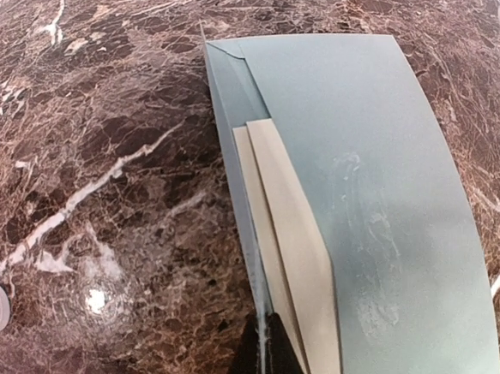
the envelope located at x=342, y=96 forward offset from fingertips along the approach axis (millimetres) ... 79
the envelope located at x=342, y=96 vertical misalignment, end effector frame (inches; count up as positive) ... 2.5
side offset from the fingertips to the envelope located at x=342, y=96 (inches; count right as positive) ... 1.5
